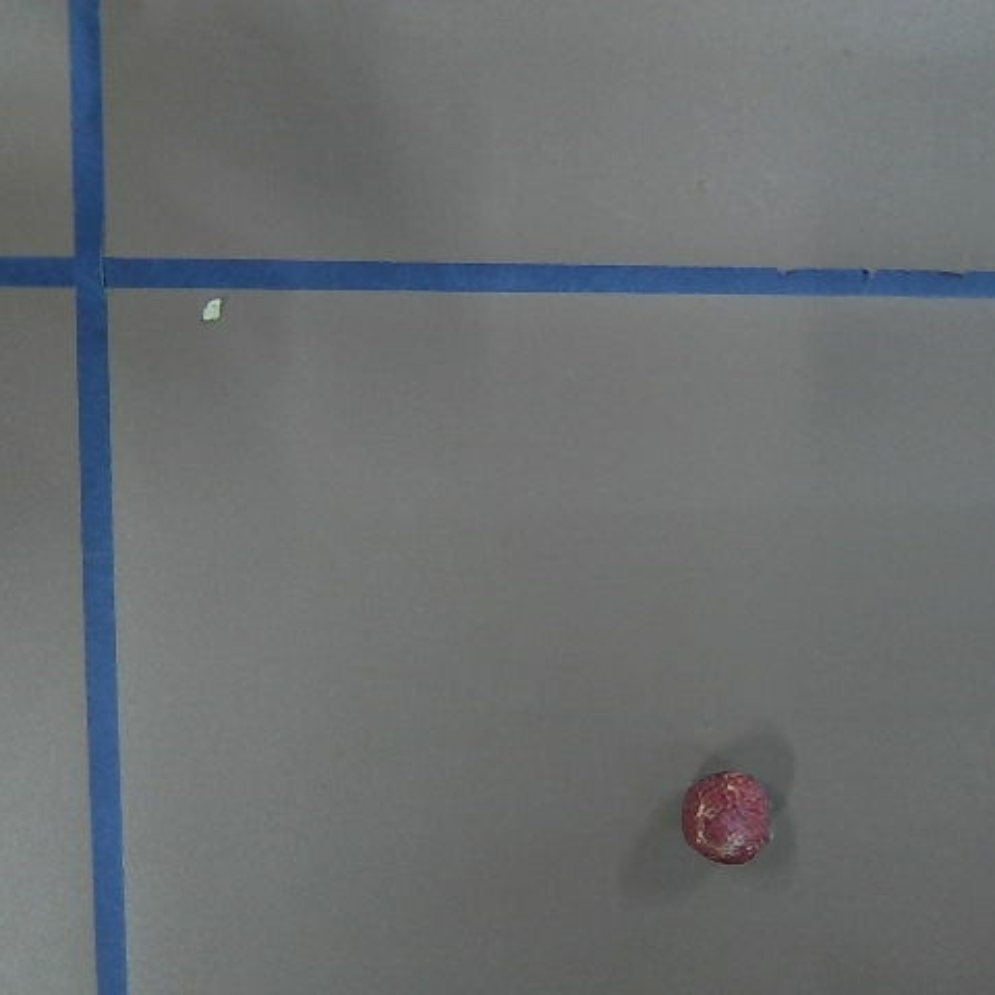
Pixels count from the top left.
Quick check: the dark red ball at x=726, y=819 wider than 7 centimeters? No
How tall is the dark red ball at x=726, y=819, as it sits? 2.7 centimeters
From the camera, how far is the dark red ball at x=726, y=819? 32.1 centimeters
